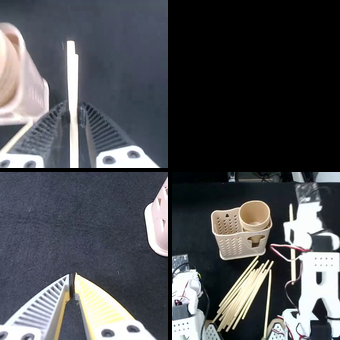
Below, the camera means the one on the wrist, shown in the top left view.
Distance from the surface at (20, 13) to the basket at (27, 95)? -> around 24 centimeters
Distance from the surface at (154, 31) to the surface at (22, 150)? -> around 35 centimeters
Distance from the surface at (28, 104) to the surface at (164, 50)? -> around 30 centimeters
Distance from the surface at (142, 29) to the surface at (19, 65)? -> around 29 centimeters
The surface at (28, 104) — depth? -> around 18 centimeters
